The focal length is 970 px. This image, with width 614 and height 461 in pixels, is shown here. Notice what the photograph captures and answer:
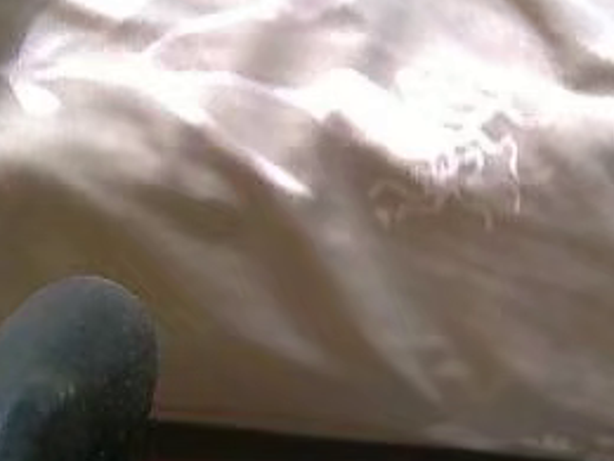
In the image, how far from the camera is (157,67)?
30.8 centimetres

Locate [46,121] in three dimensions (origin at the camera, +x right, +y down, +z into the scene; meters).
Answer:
(-0.081, -0.033, 0.307)

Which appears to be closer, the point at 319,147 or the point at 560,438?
the point at 319,147

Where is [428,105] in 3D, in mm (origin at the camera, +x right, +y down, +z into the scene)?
(39, -39, 300)

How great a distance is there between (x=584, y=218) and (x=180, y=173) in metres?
0.129

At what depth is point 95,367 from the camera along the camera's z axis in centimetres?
8.7

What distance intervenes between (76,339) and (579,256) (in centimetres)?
23.7

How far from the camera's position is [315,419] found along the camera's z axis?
357mm

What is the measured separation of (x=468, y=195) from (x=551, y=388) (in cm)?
7.5

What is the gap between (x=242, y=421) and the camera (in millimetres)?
364

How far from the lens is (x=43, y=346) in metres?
0.084

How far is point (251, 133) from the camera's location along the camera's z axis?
30.1 centimetres

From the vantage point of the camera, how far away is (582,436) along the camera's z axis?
33.3 cm

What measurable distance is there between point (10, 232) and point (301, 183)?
9.5 cm

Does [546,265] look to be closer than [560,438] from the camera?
Yes

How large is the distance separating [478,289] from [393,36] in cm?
8.6

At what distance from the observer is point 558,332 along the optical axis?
12.12 inches

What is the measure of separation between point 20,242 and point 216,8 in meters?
0.098

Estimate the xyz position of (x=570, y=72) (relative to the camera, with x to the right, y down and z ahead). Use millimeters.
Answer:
(85, -51, 301)

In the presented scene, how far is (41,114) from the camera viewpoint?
308mm
